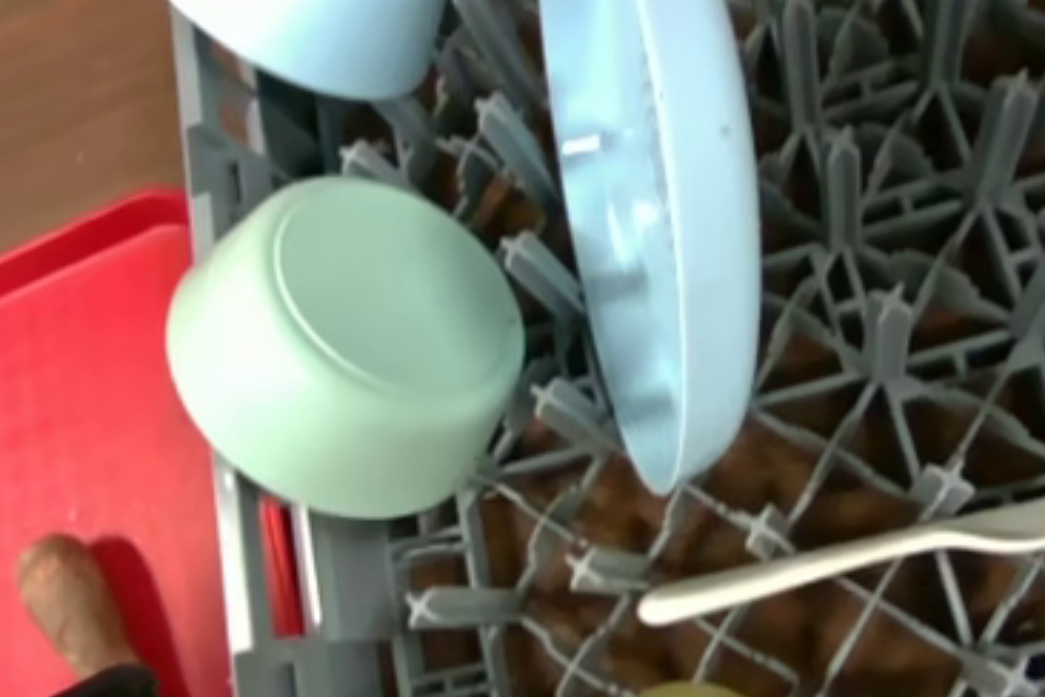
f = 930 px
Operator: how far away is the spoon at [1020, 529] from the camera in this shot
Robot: 285 mm
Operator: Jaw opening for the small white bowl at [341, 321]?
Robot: 105 mm
